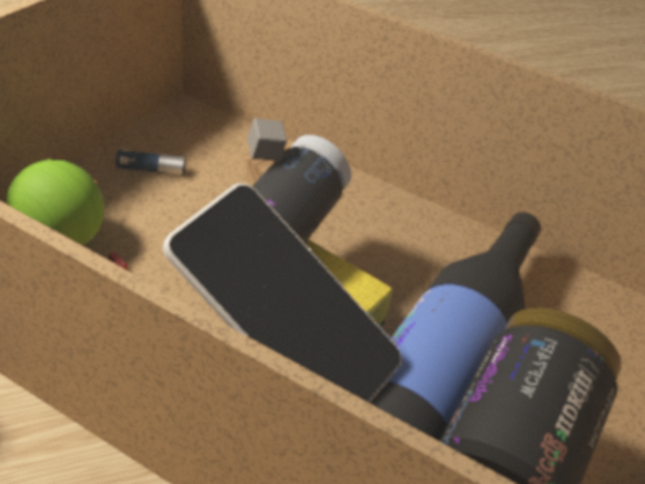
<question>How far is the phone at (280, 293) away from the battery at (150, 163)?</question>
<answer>0.314 m</answer>
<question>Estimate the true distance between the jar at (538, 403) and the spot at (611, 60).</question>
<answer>0.774 m</answer>
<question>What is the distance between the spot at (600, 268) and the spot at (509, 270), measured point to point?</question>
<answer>0.156 m</answer>
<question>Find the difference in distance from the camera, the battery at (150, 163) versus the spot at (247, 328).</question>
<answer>0.278 m</answer>
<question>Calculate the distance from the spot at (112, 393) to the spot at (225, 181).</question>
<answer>0.318 m</answer>
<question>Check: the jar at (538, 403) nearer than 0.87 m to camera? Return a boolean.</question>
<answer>true</answer>
